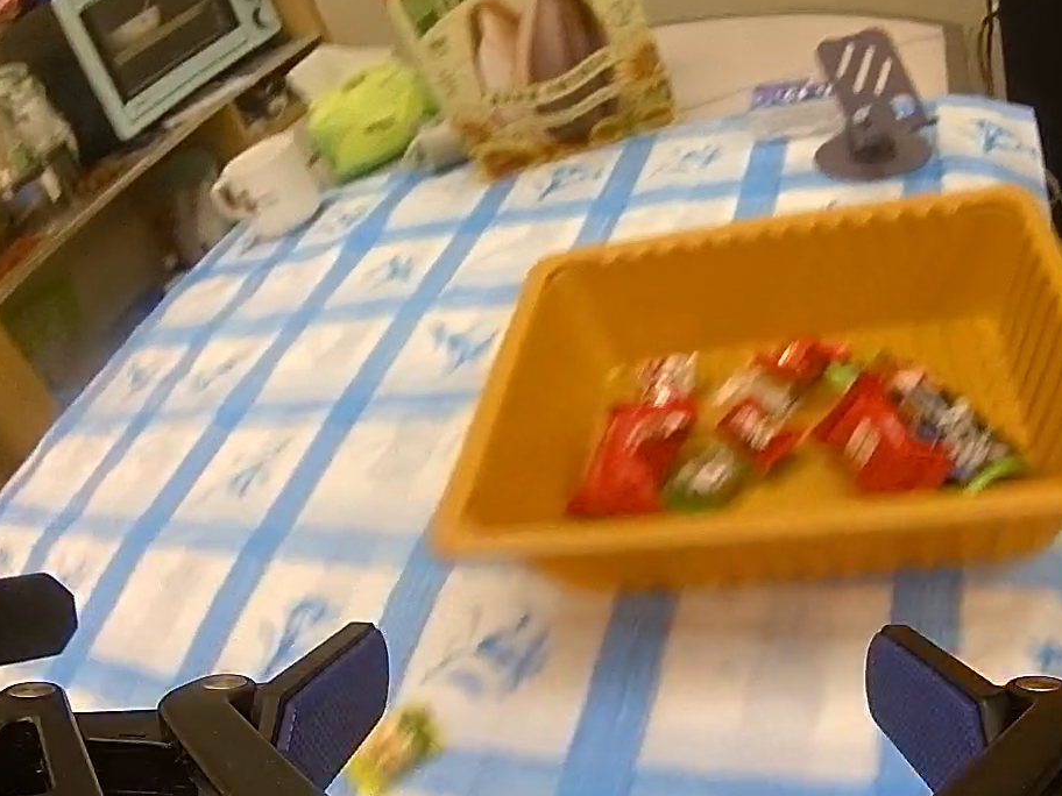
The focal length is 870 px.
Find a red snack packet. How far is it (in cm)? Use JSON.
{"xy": [749, 424], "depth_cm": 41.2}
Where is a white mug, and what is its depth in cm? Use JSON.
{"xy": [264, 187], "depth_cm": 79.6}
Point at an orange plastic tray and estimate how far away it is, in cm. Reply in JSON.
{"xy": [956, 282], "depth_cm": 44.1}
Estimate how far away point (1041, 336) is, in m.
0.371
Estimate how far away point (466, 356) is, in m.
0.561
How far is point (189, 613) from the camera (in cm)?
45.2
